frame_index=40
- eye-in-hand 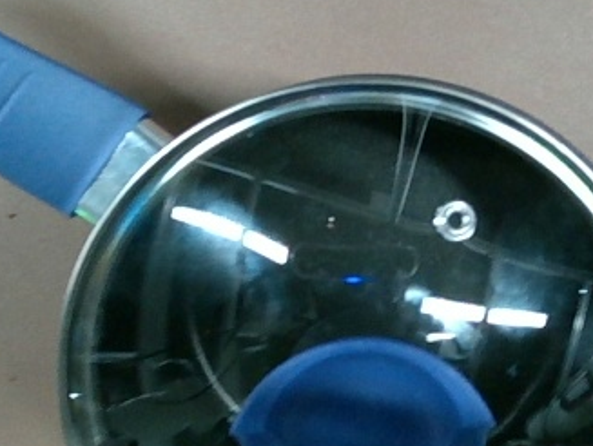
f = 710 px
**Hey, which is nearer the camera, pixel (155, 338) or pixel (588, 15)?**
Pixel (155, 338).

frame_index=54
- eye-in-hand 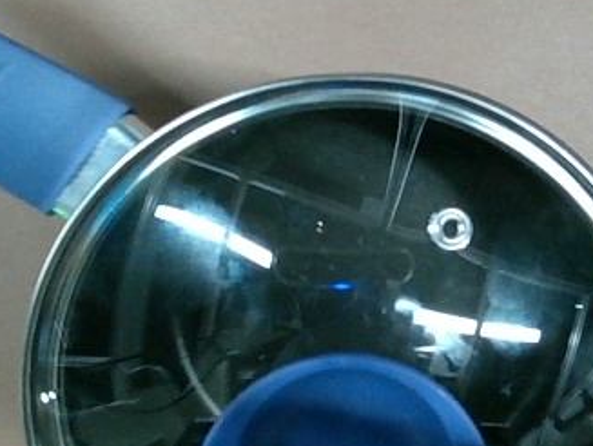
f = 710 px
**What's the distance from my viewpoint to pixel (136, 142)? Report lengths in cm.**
19.4 cm.

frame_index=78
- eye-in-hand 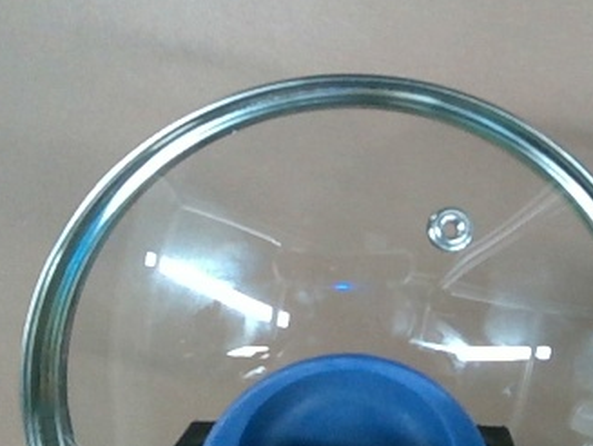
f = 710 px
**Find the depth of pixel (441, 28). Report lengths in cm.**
33.8 cm.

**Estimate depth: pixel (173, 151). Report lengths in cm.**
19.2 cm.

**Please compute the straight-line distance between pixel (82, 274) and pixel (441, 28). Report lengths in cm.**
22.0 cm.

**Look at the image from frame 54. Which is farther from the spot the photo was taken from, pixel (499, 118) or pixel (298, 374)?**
Pixel (499, 118).

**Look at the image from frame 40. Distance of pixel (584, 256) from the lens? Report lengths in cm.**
17.7 cm.

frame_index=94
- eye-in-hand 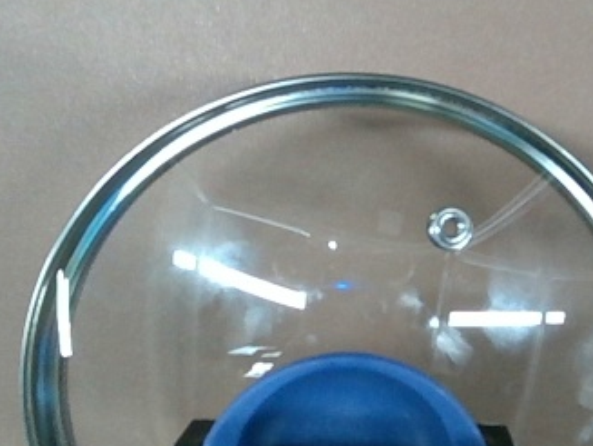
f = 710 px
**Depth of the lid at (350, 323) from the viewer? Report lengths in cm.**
20.8 cm.

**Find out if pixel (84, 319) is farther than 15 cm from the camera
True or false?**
True.

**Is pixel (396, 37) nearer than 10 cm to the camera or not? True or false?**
False.

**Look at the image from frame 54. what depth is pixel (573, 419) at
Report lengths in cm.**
18.1 cm.

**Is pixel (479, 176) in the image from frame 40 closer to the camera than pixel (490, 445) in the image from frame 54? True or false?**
False.

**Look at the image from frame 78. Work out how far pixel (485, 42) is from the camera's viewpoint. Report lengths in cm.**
33.5 cm.

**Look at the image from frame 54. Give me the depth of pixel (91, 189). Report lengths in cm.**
18.4 cm.

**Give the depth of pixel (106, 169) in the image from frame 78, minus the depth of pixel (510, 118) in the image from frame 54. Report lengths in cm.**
21.8 cm.

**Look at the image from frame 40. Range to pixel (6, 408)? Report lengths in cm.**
30.0 cm.

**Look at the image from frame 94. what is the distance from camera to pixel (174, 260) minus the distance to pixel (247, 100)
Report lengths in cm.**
3.0 cm.

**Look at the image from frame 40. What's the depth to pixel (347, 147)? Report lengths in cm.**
18.8 cm.

